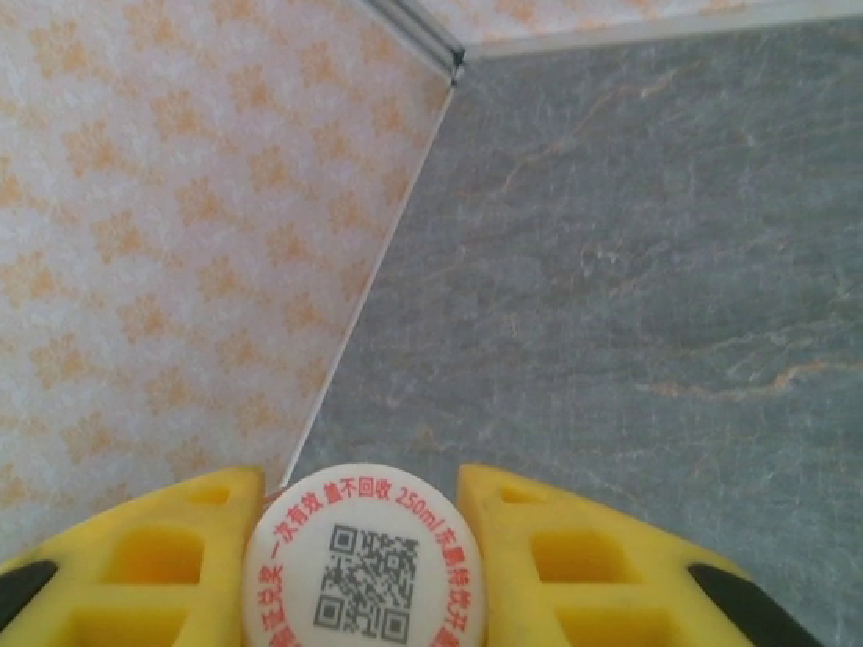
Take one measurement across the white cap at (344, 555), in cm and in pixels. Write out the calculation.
Actual span ≈ 2.6 cm
Edges: (246, 555), (480, 555)
Span in the image = 480 − 246 = 234 px
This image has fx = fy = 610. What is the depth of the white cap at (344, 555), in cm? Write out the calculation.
Depth = focal length × actual span ÷ span in the image = 610 × 2.6 ÷ 234 = 6.8 cm
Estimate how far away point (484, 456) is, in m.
0.549
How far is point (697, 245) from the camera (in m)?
0.480
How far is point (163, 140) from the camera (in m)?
0.652
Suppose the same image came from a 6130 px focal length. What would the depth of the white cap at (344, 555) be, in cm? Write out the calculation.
Depth = focal length × actual span ÷ span in the image = 6130 × 2.6 ÷ 234 = 68.1 cm
